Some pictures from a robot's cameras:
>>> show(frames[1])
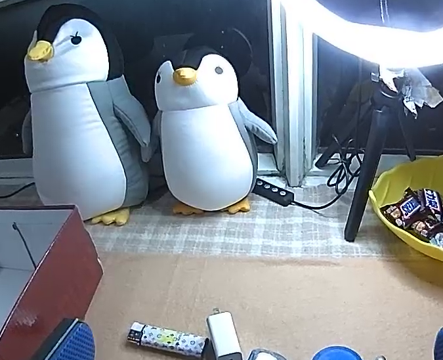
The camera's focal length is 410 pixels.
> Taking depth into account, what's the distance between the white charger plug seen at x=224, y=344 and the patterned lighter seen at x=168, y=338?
6.8 cm
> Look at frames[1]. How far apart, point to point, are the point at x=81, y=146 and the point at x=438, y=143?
52.8 cm
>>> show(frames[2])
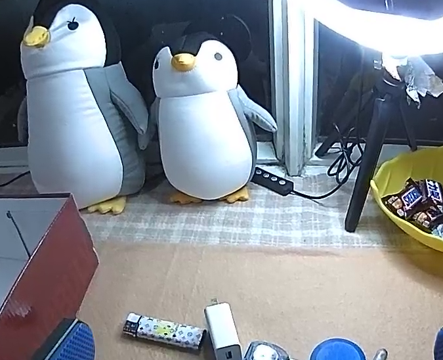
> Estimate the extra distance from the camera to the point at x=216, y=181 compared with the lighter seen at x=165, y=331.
14.8 cm
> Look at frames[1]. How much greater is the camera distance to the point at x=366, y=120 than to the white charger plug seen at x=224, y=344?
13.7 cm
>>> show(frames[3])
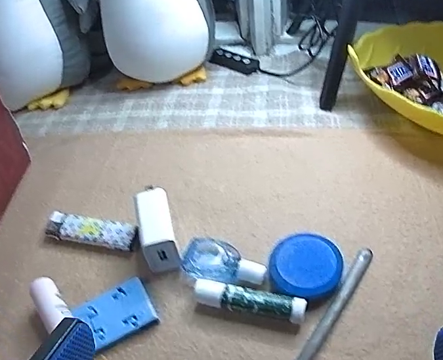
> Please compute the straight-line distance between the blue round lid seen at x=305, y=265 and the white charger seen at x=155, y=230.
10.0 cm
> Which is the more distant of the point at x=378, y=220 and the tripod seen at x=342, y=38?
The tripod seen at x=342, y=38
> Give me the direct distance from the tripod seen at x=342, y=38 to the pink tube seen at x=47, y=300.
33.7 cm
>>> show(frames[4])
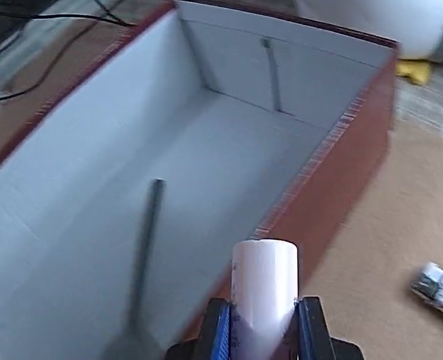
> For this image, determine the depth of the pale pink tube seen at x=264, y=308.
10.4 cm
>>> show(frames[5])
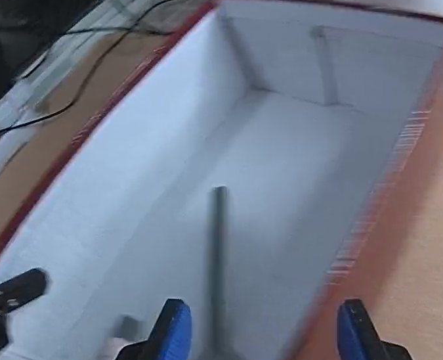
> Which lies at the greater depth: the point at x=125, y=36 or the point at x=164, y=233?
The point at x=125, y=36
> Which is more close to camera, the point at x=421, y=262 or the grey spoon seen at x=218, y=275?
The point at x=421, y=262
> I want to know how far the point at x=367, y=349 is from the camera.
8.3 cm
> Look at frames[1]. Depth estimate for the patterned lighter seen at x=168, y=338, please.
37.3 cm
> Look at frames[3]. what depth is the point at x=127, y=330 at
24.2 cm
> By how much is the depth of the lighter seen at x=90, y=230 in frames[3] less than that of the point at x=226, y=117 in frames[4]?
5.4 cm
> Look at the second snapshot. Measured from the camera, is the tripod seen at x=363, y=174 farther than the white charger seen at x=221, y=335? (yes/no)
Yes
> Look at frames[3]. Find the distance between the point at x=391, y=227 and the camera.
28.2 cm
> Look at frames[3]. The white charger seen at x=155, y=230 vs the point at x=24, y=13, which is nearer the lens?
The white charger seen at x=155, y=230
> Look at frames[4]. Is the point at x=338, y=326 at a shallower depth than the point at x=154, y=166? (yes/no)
Yes
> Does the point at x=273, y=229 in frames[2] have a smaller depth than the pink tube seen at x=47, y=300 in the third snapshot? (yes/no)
No
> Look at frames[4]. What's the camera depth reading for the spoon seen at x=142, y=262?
28.6 cm
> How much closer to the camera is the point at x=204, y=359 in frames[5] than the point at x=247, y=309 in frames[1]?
16.9 cm
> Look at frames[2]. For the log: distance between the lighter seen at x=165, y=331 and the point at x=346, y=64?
39.5 cm
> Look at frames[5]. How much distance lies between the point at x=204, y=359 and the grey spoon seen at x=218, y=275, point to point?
5.8 cm
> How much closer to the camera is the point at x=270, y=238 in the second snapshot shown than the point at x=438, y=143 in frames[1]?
9.6 cm
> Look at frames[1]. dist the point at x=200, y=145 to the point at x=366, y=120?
20.7 cm
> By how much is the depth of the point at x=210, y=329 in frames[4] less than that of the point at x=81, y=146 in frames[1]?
41.3 cm
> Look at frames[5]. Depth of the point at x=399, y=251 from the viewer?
22.5 cm
